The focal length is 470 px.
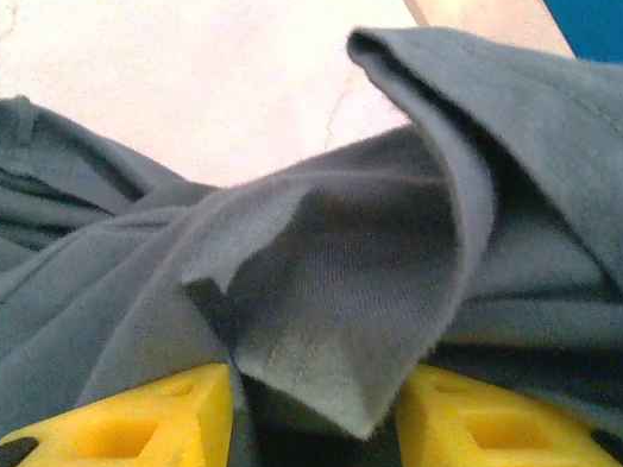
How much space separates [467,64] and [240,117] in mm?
314

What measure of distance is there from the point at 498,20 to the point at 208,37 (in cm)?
42.2

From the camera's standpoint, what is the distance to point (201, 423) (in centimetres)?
7.3

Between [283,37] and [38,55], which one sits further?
[283,37]

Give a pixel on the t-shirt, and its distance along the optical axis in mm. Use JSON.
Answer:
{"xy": [341, 286], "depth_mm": 83}

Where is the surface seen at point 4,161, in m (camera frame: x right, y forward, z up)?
(-0.135, 0.201, 0.032)

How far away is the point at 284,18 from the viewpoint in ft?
1.464

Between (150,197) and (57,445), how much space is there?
0.193 meters

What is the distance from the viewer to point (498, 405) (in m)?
0.073

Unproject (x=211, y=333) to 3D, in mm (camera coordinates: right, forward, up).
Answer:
(-19, 89, -19)

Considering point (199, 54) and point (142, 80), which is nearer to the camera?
point (142, 80)

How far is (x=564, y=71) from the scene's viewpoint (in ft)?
0.238

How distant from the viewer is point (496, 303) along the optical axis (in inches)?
2.93

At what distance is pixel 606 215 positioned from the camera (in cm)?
6.6

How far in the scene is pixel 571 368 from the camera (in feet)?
0.243

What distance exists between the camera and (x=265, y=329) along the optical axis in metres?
0.088

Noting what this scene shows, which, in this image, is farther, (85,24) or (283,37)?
(283,37)
